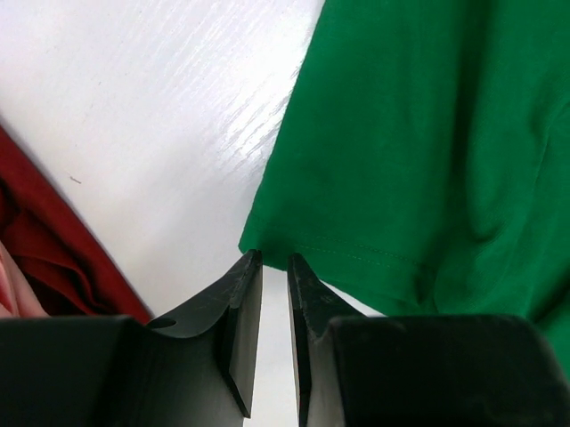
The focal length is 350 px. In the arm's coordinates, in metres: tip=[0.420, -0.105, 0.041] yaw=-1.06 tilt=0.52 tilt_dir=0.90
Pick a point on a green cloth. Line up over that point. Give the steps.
Green cloth: pixel (416, 178)
Spot straight below the gripper: (282, 239)
Error right in the picture ≈ 0.057 m
Error up in the picture ≈ 0.031 m
Picture right, in the arm's axes = (cos(yaw), sin(yaw)) = (cos(-1.06), sin(-1.06)) = (0.489, -0.872)
Picture up, in the arm's axes = (-sin(yaw), cos(yaw)) = (0.872, 0.489)
Move = error right × picture right + error up × picture up = 0.057 × (0.489, -0.872) + 0.031 × (0.872, 0.489) = (0.055, -0.035) m
New position = tip + move = (0.420, -0.105) + (0.055, -0.035) = (0.475, -0.140) m
Distance to move = √(0.055² + (-0.035)²) = 0.065 m
Already lined up (within 0.02 m)? 0.065 ≥ 0.02, so no
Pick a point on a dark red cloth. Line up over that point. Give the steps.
Dark red cloth: pixel (72, 275)
Spot straight below the gripper: (282, 239)
Error right in the picture ≈ -0.119 m
Error up in the picture ≈ -0.030 m
Picture right, in the arm's axes = (cos(yaw), sin(yaw)) = (cos(-1.06), sin(-1.06)) = (0.489, -0.872)
Picture up, in the arm's axes = (-sin(yaw), cos(yaw)) = (0.872, 0.489)
Move = error right × picture right + error up × picture up = -0.119 × (0.489, -0.872) + (-0.030) × (0.872, 0.489) = (-0.084, 0.089) m
New position = tip + move = (0.420, -0.105) + (-0.084, 0.089) = (0.336, -0.016) m
Distance to move = √((-0.084)² + 0.089²) = 0.122 m
Already lined up (within 0.02 m)? 0.122 ≥ 0.02, so no
